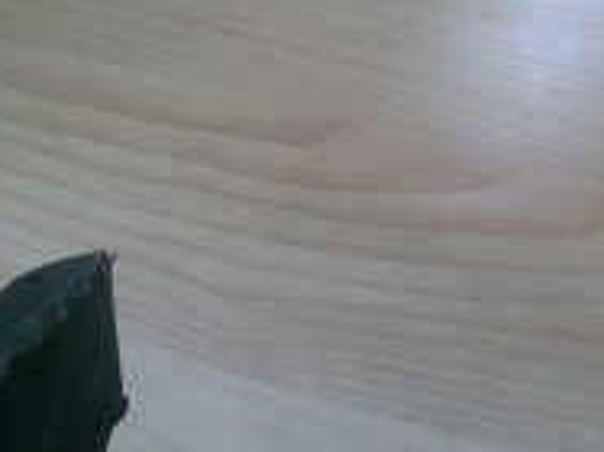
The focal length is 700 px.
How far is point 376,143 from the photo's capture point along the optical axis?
0.672 feet

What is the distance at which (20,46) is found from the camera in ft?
0.749

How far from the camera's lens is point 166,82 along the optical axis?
219 mm

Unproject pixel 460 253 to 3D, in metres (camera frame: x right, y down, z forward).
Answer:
(0.042, 0.007, 0.182)

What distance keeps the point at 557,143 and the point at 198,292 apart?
0.370 feet

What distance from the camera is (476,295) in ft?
0.573

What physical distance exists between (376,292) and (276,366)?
32mm

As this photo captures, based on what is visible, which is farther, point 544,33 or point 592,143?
point 544,33

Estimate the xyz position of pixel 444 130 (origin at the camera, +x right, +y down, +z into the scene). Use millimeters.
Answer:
(43, -28, 208)

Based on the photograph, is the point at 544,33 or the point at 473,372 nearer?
the point at 473,372

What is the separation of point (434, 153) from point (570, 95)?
51mm

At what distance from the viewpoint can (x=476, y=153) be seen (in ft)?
0.665

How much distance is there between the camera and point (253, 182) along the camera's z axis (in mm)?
196

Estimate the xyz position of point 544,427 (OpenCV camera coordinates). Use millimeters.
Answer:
(55, 46, 155)

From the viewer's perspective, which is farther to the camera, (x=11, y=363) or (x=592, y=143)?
(x=592, y=143)

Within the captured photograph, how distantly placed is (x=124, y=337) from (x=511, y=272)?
98mm

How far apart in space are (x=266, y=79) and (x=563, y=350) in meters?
0.119

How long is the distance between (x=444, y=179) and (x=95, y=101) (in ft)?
0.348

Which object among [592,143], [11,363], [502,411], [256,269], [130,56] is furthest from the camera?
[130,56]

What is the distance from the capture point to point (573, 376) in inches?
6.37

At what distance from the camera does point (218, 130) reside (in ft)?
0.681

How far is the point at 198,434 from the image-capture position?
15.4 centimetres

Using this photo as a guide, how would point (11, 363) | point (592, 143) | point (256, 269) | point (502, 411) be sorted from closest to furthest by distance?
point (11, 363)
point (502, 411)
point (256, 269)
point (592, 143)
